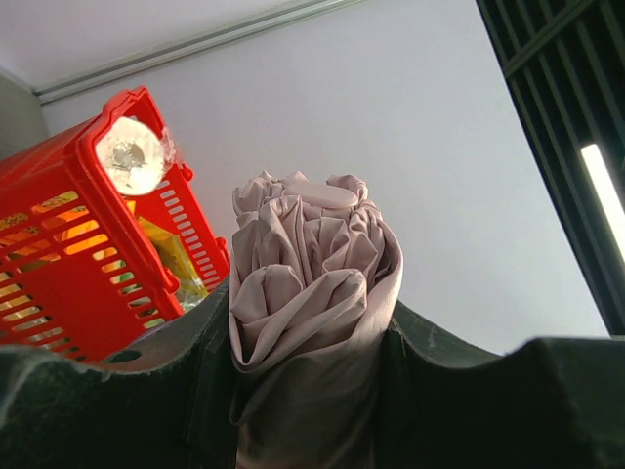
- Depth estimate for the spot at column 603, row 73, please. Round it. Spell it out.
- eighty-four inches
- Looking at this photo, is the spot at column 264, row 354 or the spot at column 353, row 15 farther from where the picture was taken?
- the spot at column 353, row 15
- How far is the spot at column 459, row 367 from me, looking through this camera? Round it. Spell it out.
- two inches
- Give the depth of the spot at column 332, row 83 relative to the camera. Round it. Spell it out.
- thirty-one inches
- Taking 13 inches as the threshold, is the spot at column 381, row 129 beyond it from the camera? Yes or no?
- yes
